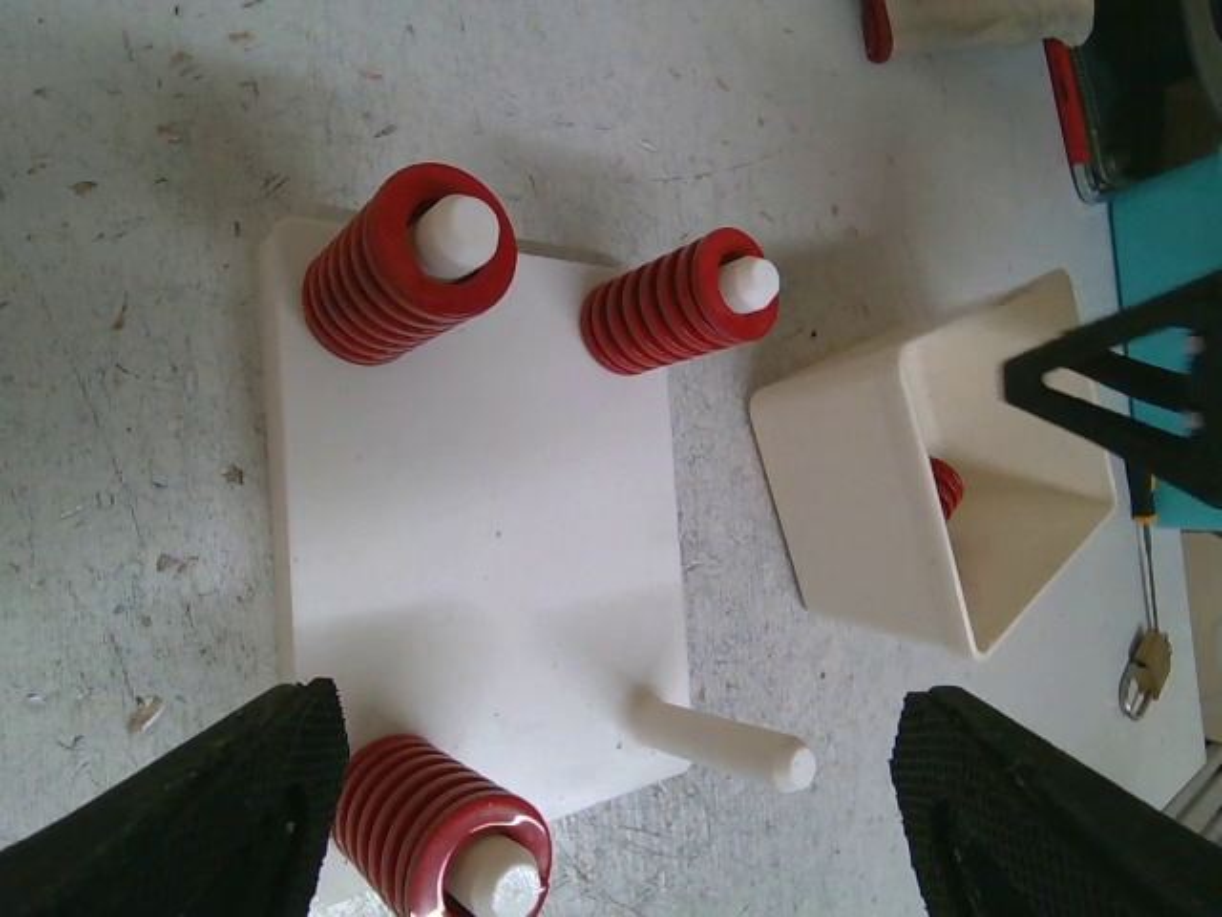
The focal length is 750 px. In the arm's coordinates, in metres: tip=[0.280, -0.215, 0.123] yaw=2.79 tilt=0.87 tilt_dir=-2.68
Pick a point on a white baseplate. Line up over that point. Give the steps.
White baseplate: pixel (478, 524)
Going straight down, the gripper lands at: (349, 658)
Gap right in the image ≈ 0.032 m
Gap up in the image ≈ 0.034 m
Image right, in the arm's axes = (cos(yaw), sin(yaw)) = (cos(2.79), sin(2.79)) = (-0.939, 0.344)
Image up, in the arm's axes = (-sin(yaw), cos(yaw)) = (-0.344, -0.939)
Move = gap right × image right + gap up × image up = 0.032 × (-0.939, 0.344) + 0.034 × (-0.344, -0.939) = (-0.042, -0.021) m
Target = tip + move = (0.280, -0.215) + (-0.042, -0.021) = (0.238, -0.236) m
Length of the move = √((-0.042)² + (-0.021)²) = 0.047 m
Lined up before moving (within 0.02 m)? 0.047 ≥ 0.02, so no
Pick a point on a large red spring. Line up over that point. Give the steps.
Large red spring: pixel (663, 314)
Going straight down, the gripper lands at: (349, 658)
Gap right in the image ≈ 0.066 m
Gap up in the image ≈ 0.089 m
Image right, in the arm's axes = (cos(yaw), sin(yaw)) = (cos(2.79), sin(2.79)) = (-0.939, 0.344)
Image up, in the arm's axes = (-sin(yaw), cos(yaw)) = (-0.344, -0.939)
Move = gap right × image right + gap up × image up = 0.066 × (-0.939, 0.344) + 0.089 × (-0.344, -0.939) = (-0.093, -0.061) m
Target = tip + move = (0.280, -0.215) + (-0.093, -0.061) = (0.187, -0.276) m
Length of the move = √((-0.093)² + (-0.061)²) = 0.111 m
Lined up before moving (within 0.02 m)? 0.111 ≥ 0.02, so no
